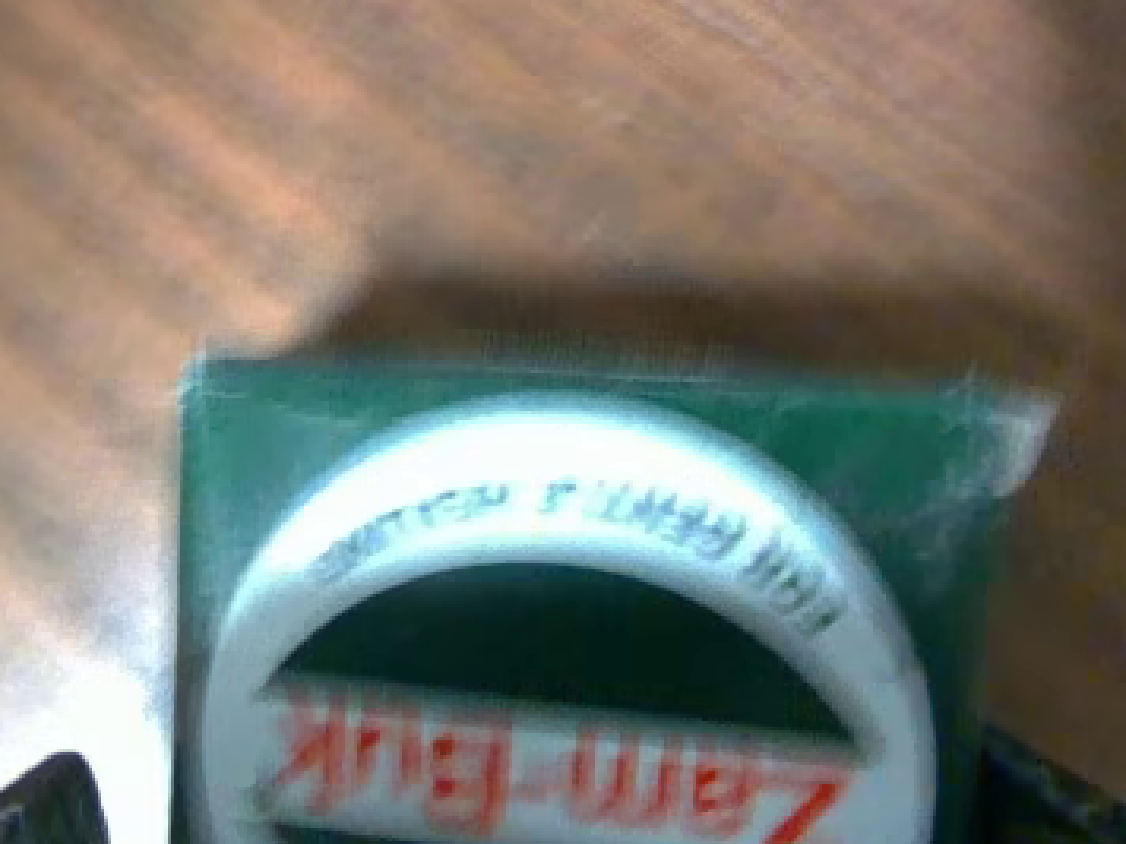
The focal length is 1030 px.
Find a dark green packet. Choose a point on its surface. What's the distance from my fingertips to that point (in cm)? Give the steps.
Where the fingertips would meet: at (469, 815), depth: about 9.5 cm
Dark green packet: at (520, 738), depth: about 7.7 cm
Ahead = object depth - fingertip depth = 7.7 - 9.5 = -1.8 cm
Right of the fingertips: about 0.4 cm
Down from the fingertips: about -1.2 cm
Straight-line distance = sqrt(ahead^2 + right^2 + down^2) = sqrt((-1.8)^2 + 0.4^2 + (-1.2)^2) = 2.2 cm
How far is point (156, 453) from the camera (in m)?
0.109
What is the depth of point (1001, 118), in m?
0.094
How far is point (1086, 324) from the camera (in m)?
0.093
